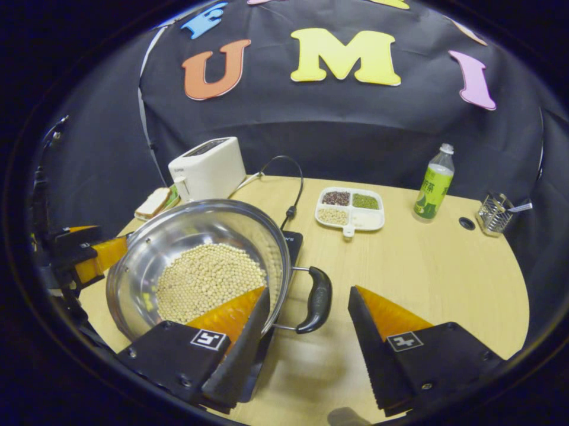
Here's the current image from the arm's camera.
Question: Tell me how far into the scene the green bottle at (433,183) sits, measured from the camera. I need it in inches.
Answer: Somewhere near 12.4 in.

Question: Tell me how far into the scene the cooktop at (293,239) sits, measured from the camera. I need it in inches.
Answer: Somewhere near 12.5 in.

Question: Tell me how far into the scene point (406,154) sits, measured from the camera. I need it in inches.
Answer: Somewhere near 21.2 in.

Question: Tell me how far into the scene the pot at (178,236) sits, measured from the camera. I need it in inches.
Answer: Somewhere near 11.2 in.

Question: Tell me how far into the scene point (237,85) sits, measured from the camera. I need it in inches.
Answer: Somewhere near 20.5 in.

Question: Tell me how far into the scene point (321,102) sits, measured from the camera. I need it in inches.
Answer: Somewhere near 20.4 in.

